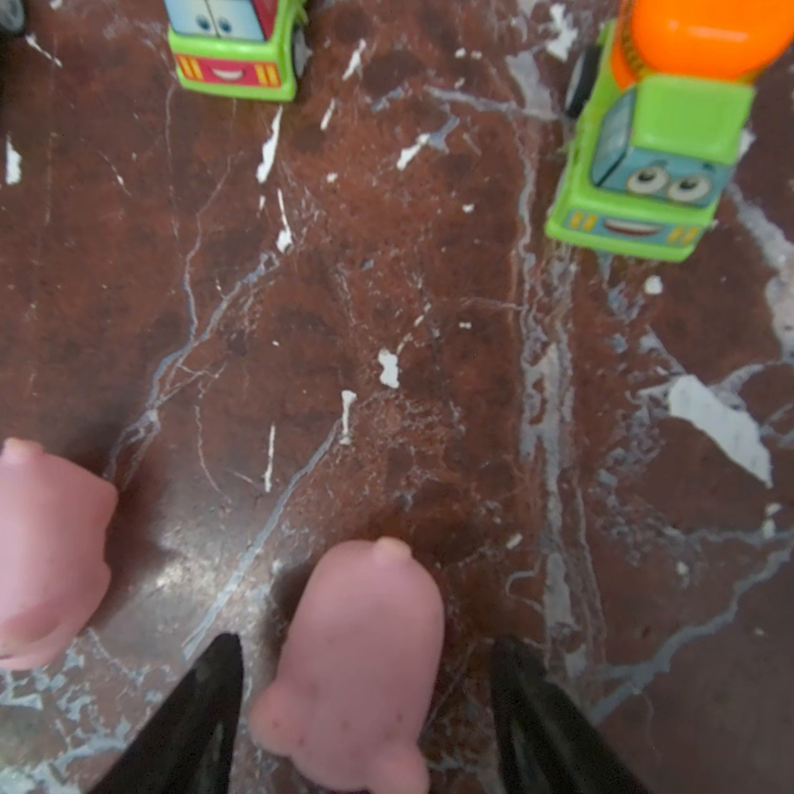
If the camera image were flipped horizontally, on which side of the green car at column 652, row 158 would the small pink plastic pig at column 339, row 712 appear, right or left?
Right.
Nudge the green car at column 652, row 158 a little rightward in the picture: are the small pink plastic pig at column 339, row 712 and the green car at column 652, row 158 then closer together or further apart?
Further apart.
